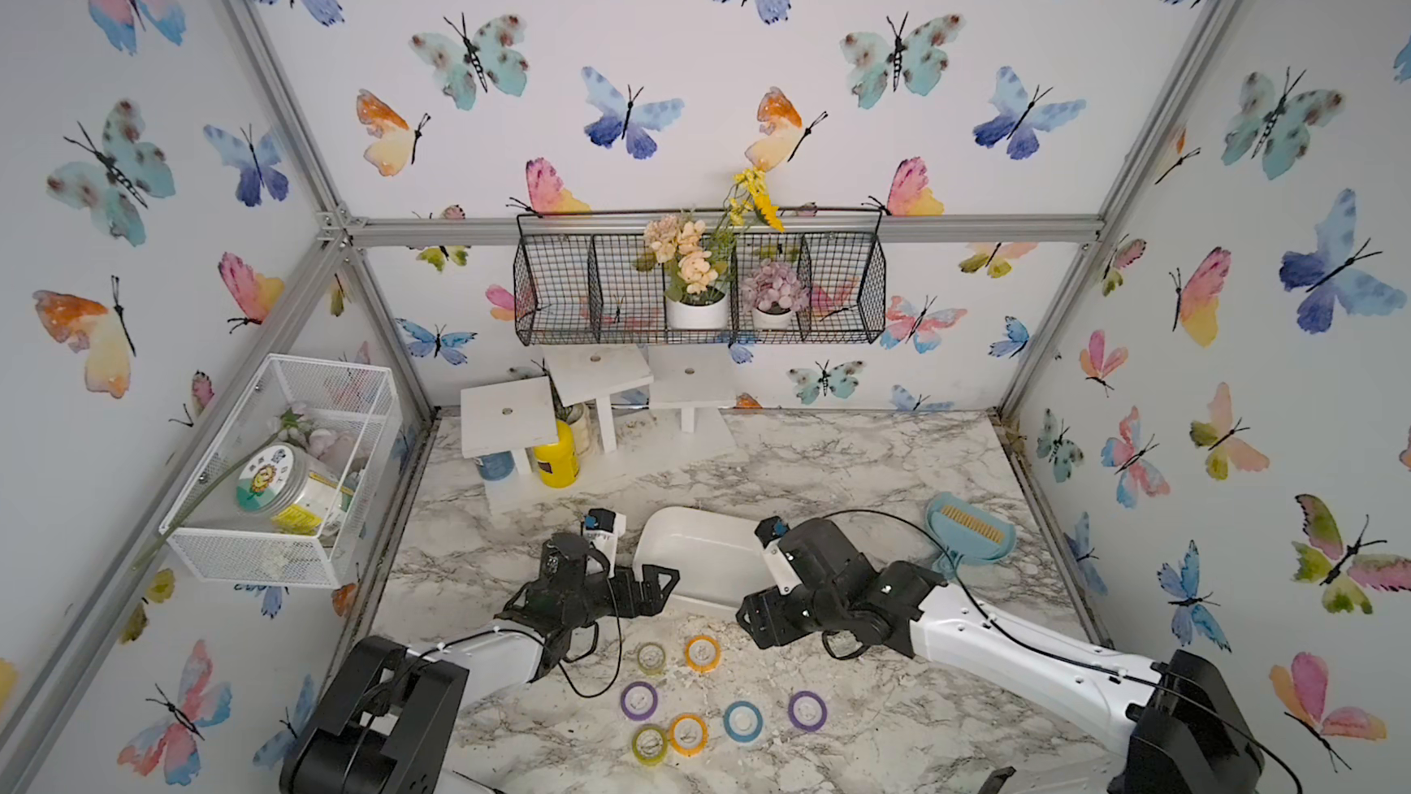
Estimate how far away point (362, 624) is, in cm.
99.2
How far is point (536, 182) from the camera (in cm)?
92.6
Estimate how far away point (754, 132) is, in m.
0.873
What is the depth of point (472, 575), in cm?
100.3
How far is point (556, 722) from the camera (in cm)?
86.1
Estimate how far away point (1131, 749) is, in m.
0.422
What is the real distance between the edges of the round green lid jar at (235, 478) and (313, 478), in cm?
8.7
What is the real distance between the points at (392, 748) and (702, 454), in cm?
79.6
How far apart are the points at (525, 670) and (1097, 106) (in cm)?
104.0
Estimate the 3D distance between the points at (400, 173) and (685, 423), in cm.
60.8
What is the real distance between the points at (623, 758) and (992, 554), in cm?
66.2
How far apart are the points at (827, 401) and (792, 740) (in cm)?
67.1
